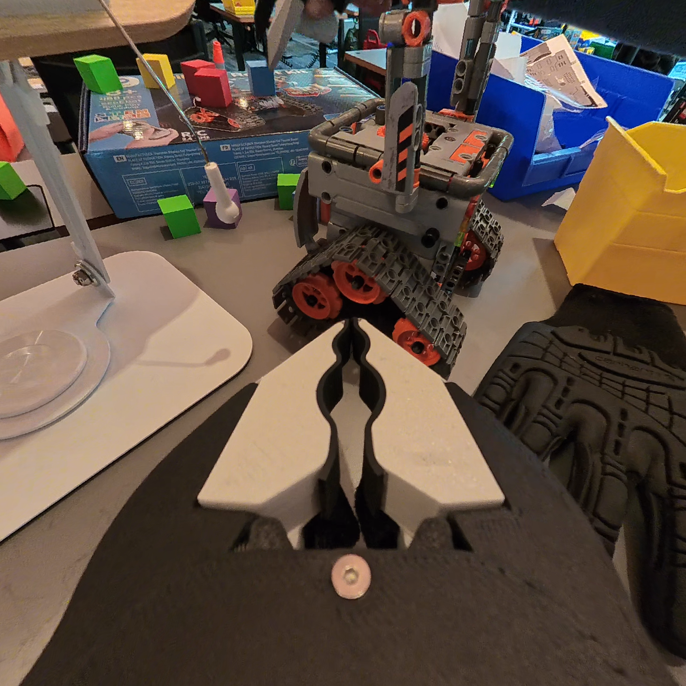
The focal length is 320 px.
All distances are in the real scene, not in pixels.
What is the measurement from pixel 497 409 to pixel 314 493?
5.56 inches

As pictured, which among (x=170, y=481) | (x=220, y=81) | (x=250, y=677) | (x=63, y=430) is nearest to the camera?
(x=250, y=677)

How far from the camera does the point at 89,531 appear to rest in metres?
0.15

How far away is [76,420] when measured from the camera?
184 mm

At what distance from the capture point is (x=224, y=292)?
259 mm

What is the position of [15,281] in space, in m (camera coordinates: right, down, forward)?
(-0.251, -0.046, 0.256)

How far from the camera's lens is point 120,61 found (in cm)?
90.9

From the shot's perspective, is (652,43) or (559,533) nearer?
(559,533)

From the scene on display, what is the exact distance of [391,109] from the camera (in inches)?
4.89

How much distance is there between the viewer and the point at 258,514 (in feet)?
0.20

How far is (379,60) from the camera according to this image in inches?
82.23

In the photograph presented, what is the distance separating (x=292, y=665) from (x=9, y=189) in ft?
1.52

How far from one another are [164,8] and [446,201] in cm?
14.3

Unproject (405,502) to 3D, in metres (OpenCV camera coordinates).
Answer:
(0.013, 0.034, 0.065)

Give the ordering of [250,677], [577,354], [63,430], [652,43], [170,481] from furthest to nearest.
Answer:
1. [652,43]
2. [577,354]
3. [63,430]
4. [170,481]
5. [250,677]

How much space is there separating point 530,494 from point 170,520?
71mm

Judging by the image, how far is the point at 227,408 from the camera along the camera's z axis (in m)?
0.09

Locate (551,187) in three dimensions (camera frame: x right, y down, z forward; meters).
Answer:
(0.250, -0.184, 0.380)

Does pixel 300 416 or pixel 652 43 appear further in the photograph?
pixel 652 43

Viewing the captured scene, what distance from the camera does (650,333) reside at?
0.723 ft

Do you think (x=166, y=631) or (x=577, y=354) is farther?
(x=577, y=354)

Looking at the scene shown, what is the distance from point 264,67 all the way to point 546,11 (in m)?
0.27

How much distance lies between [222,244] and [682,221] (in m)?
0.35
